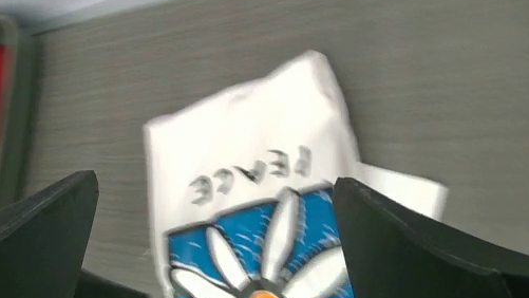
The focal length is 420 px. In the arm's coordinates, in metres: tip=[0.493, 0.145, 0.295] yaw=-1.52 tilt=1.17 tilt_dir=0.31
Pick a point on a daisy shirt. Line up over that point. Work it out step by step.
Daisy shirt: pixel (245, 165)
Where the gripper would land: (369, 213)
Gap right in the image: about -0.110 m
Gap up in the image: about 0.049 m
Image right, in the arm's axes = (cos(yaw), sin(yaw)) = (cos(-1.52), sin(-1.52)) = (0.051, -0.999)
Image up, in the arm's axes = (-sin(yaw), cos(yaw)) = (0.999, 0.051)
Move = gap right * image right + gap up * image up = -0.110 * (0.051, -0.999) + 0.049 * (0.999, 0.051) = (0.043, 0.112) m
Target = tip + move = (0.493, 0.145) + (0.043, 0.112) = (0.536, 0.257) m
Distance to move = sqrt(0.043^2 + 0.112^2) = 0.120 m
Lined up to begin with (within 0.02 m)? 0.120 >= 0.02, so no
